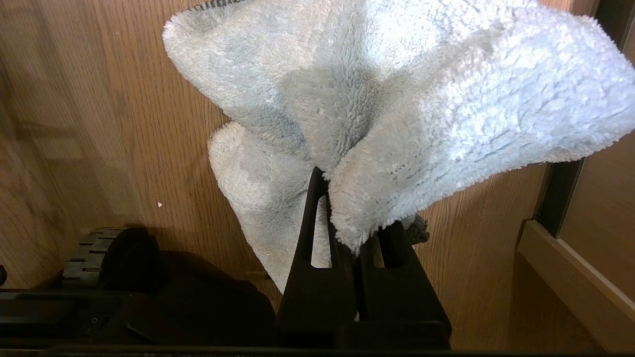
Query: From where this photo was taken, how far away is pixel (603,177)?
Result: 29.5cm.
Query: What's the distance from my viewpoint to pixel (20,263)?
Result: 55.3cm.
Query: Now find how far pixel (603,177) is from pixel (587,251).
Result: 7.5cm.
